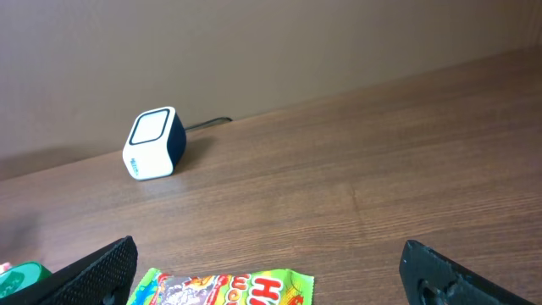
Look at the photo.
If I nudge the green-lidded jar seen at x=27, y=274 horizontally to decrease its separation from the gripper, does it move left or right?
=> right
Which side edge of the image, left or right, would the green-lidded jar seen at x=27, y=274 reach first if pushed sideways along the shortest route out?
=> left
